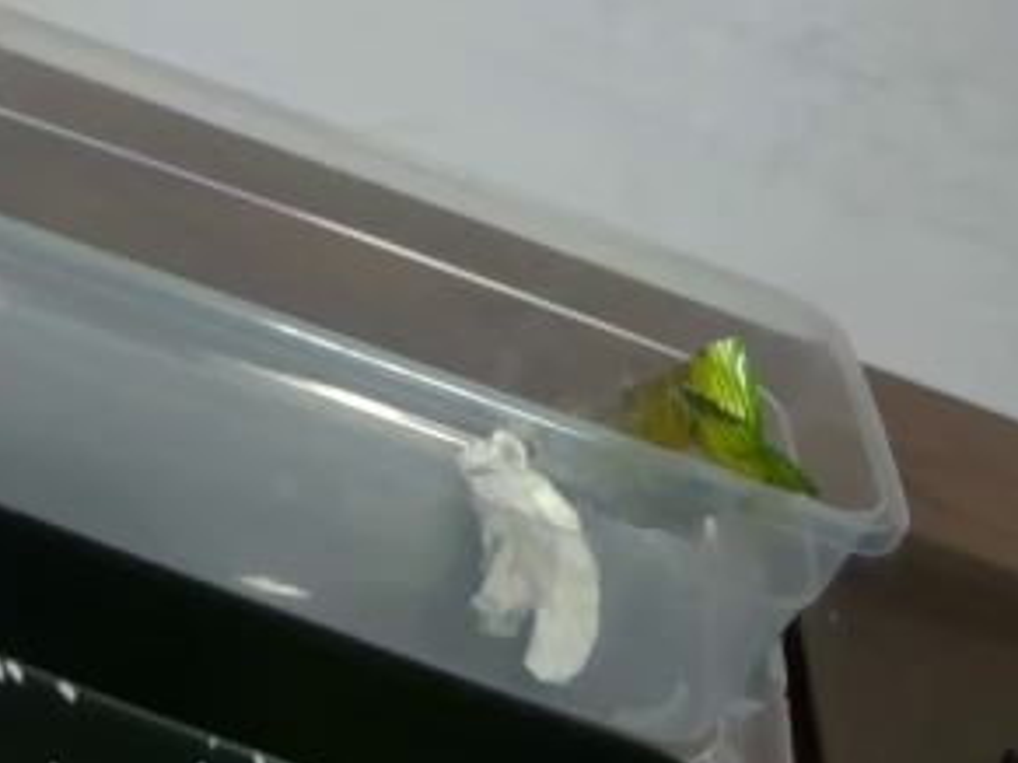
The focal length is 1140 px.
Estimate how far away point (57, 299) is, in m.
0.267
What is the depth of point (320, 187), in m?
0.381
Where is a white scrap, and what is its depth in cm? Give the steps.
Pixel: (540, 568)
Endpoints: (483, 561), (587, 551)
Apparent span = sqrt((587 - 483)^2 + (561 - 551)^2) = 104 px
Physical span ≈ 2.7 cm
Distance = focal length * physical span / apparent span = 1140 * 2.7 / 104 = 29.6 cm
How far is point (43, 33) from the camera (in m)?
0.370
